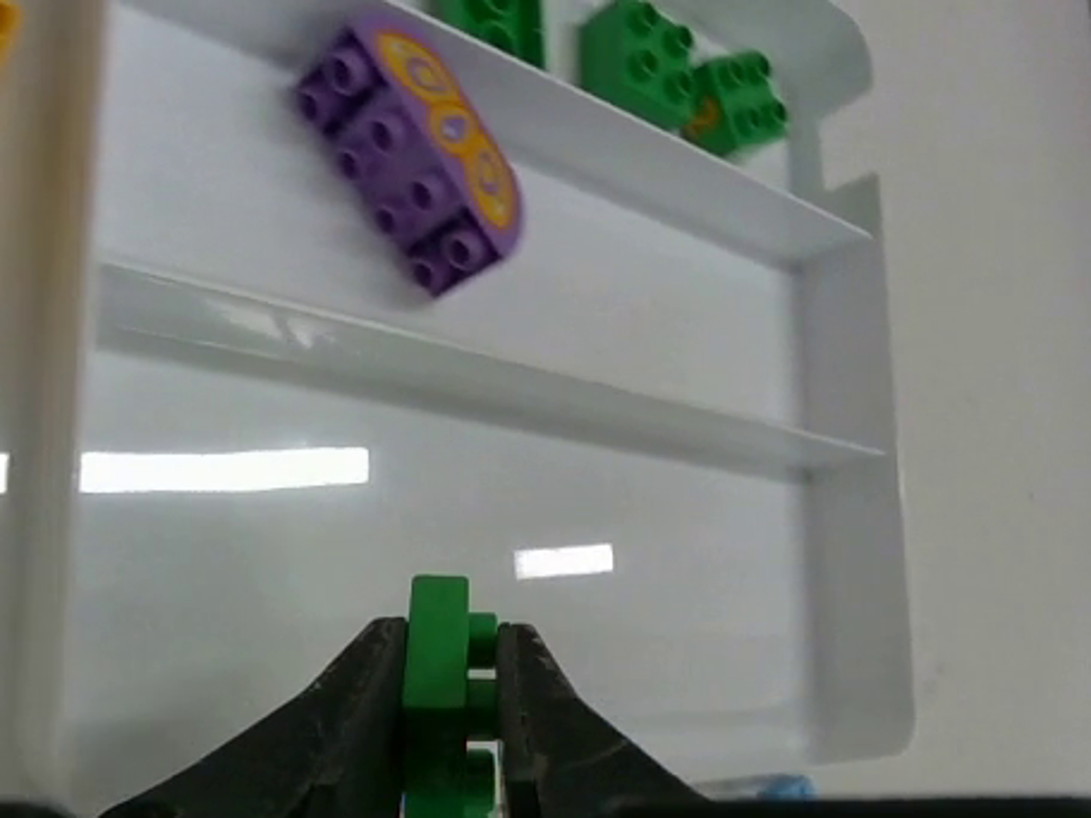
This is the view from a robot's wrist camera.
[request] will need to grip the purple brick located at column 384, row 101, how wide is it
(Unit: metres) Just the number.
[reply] 0.035
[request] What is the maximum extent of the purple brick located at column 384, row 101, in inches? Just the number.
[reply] 2.4
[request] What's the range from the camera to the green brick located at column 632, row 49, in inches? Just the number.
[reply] 11.2
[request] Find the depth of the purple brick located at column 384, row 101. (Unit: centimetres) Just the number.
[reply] 21.5
